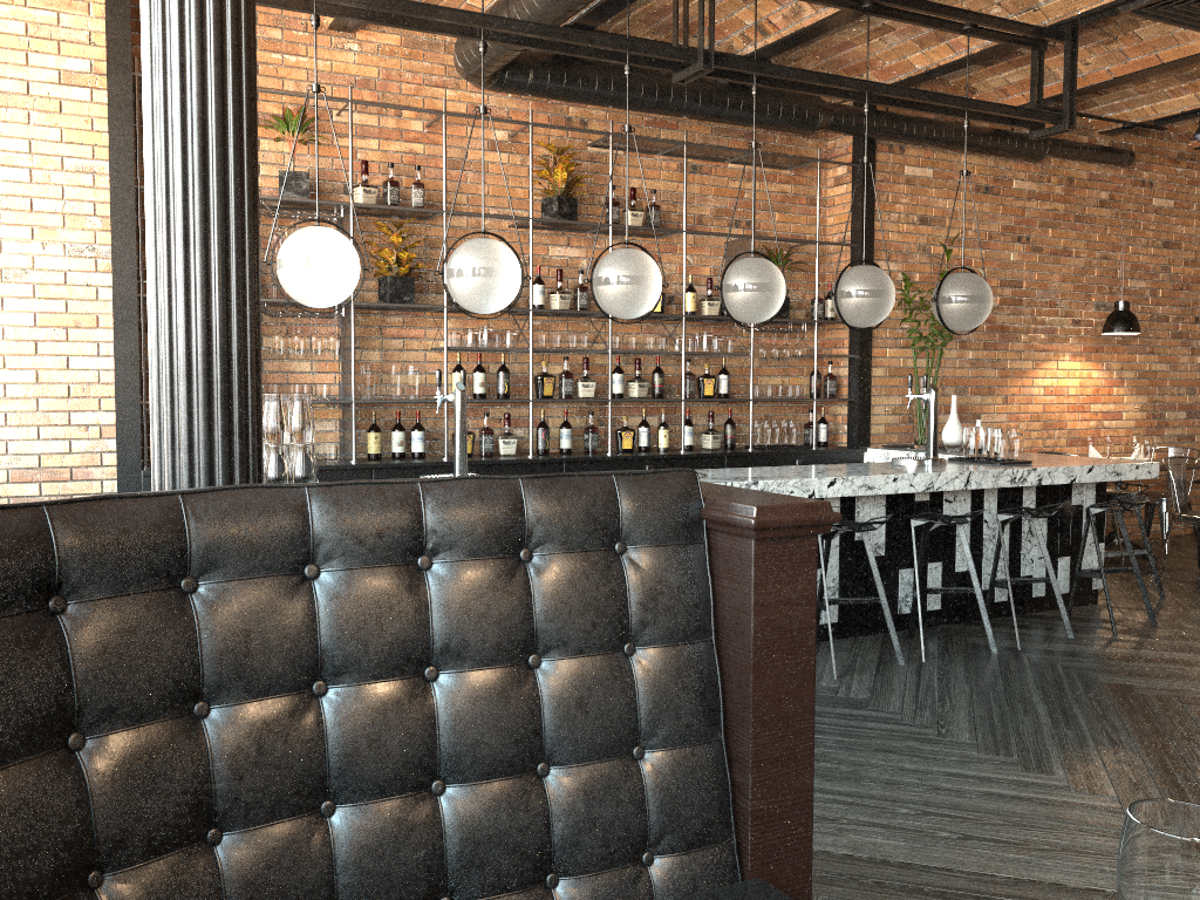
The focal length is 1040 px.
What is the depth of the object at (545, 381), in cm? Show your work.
Edge pixels: (546, 359), (545, 399)
Actual span ≈ 25.9 cm
Span in the image = √((546 − 545)² + (399 − 359)²) = 40 px
Depth = focal length × actual span / span in the image = 1040 × 25.9 / 40 = 673.4 cm
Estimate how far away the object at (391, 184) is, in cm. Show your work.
Edge pixels: (391, 162), (391, 206)
Actual span ≈ 26.4 cm
Span in the image = 206 − 162 = 44 px
Depth = focal length × actual span / span in the image = 1040 × 26.4 / 44 = 624.0 cm
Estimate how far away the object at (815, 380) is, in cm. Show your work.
Edge pixels: (816, 367), (816, 398)
Actual span ≈ 23.4 cm
Span in the image = 398 − 367 = 31 px
Depth = focal length × actual span / span in the image = 1040 × 23.4 / 31 = 785.0 cm
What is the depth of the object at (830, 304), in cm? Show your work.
Edge pixels: (831, 285), (833, 319)
Actual span ≈ 26.0 cm
Span in the image = √((833 − 831)² + (319 − 285)²) = 34 px
Depth = focal length × actual span / span in the image = 1040 × 26.0 / 34 = 795.3 cm
